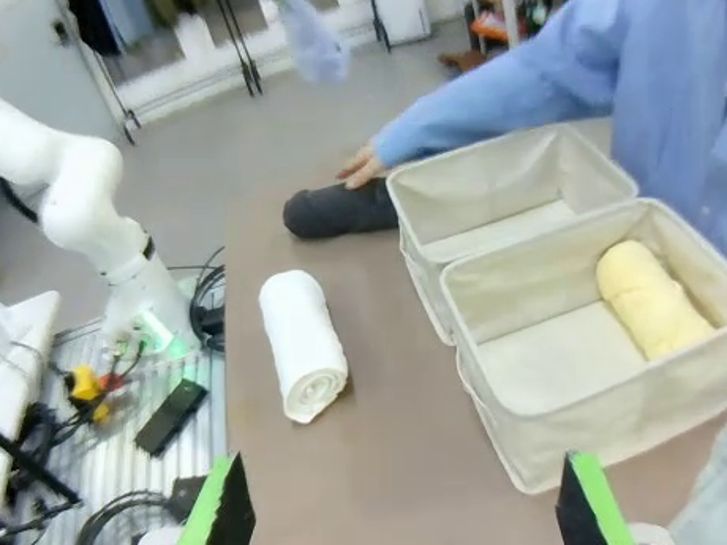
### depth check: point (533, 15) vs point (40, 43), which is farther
point (40, 43)

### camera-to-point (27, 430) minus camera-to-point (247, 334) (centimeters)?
about 14 centimetres

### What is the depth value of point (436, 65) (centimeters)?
about 361 centimetres

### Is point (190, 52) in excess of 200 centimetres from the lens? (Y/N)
Y

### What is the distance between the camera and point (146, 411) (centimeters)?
about 96 centimetres

